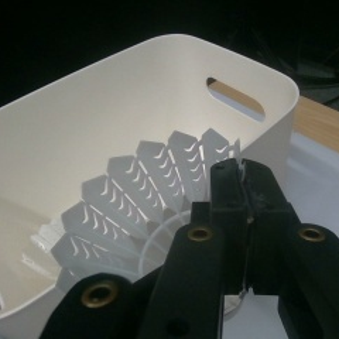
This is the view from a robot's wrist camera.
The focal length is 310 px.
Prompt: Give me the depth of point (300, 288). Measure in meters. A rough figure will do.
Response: 0.06 meters

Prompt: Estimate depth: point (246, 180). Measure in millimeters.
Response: 94 millimeters

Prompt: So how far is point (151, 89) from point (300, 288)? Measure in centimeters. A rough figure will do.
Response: 32 centimeters

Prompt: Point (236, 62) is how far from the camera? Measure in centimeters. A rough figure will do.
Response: 27 centimeters

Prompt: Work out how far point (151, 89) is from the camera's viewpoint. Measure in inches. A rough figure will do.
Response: 14 inches

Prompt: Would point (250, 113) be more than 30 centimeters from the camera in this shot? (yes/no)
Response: Yes

